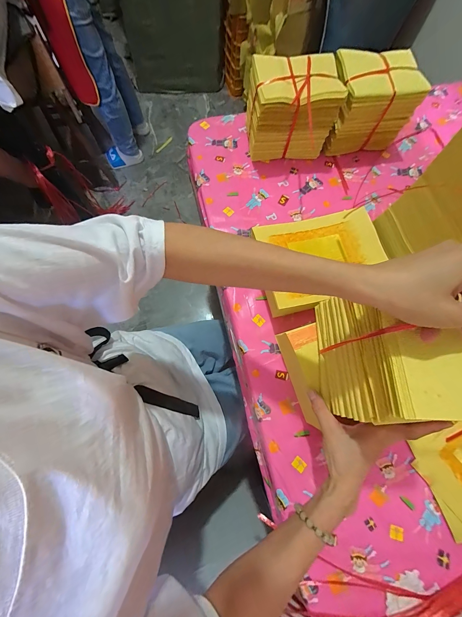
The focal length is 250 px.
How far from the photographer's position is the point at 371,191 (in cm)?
57.3

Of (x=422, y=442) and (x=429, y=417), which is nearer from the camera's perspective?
(x=429, y=417)

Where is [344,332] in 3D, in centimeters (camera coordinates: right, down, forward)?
(15.1, 3.1, 33.7)

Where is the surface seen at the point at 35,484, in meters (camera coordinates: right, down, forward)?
(-0.118, 0.106, 0.153)

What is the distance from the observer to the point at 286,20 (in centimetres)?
96.3

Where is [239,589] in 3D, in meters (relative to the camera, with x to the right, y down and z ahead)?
(0.009, 0.319, 0.289)

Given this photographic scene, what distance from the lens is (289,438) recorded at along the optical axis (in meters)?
0.428

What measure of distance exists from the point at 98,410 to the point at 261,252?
0.684 ft

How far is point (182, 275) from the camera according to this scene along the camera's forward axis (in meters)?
0.287

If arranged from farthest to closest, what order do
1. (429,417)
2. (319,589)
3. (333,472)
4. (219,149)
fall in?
(219,149) > (319,589) > (333,472) > (429,417)

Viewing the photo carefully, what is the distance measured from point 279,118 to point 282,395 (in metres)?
0.518

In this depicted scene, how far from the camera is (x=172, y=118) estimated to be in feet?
4.940

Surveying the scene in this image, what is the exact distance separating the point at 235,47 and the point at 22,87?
1.059 meters

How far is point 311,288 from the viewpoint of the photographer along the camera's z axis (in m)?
0.246

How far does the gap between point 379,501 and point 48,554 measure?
0.457 metres

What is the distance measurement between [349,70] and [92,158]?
1.178 metres

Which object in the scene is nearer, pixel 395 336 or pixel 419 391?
pixel 419 391

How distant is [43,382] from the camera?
199mm

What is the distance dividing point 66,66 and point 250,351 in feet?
4.947

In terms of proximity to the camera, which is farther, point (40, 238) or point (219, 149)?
point (219, 149)

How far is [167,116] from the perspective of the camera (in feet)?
4.925

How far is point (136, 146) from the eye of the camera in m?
1.382

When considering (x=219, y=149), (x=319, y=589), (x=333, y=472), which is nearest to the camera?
(x=333, y=472)
